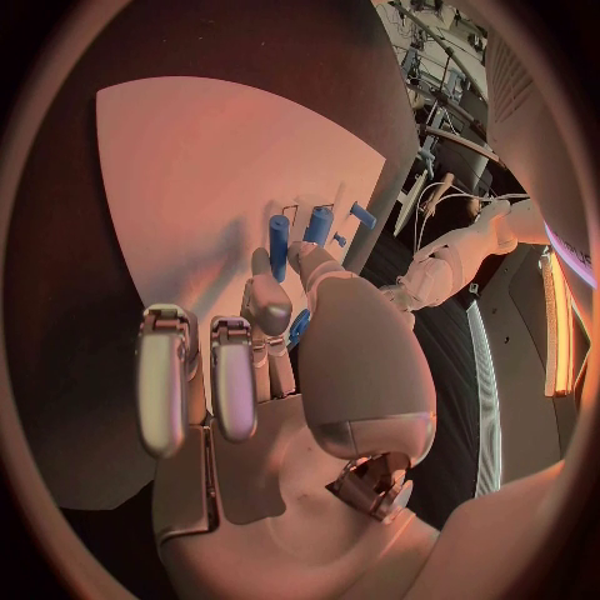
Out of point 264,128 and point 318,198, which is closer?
point 264,128

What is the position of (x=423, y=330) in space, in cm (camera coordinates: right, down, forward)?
(124.7, 24.3, 136.2)

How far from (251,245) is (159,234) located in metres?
0.078

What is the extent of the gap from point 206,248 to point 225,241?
1.5 centimetres

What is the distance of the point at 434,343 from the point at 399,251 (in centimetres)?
103.2

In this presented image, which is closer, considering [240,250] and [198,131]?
[198,131]

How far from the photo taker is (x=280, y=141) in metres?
0.103

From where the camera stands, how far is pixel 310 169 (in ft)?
0.466

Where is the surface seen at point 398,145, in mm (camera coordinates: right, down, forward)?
(232, -280, 279)

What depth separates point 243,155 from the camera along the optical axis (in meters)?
0.090

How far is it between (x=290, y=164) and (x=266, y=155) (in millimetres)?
27

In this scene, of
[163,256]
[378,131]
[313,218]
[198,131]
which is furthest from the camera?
[378,131]

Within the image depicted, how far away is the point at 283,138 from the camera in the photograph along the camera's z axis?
10.3 centimetres

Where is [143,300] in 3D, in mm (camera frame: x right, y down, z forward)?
(-100, 1, 84)

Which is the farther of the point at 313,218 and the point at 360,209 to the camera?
the point at 360,209

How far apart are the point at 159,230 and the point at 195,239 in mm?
26

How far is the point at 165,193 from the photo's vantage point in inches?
2.63

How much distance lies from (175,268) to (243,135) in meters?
0.080

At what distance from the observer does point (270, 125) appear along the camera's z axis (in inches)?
3.55

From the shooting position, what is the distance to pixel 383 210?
47.9 centimetres

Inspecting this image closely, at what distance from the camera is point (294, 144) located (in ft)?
0.371

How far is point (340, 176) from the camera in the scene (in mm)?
186

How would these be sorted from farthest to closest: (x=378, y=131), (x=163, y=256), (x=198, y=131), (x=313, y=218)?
(x=378, y=131), (x=313, y=218), (x=163, y=256), (x=198, y=131)
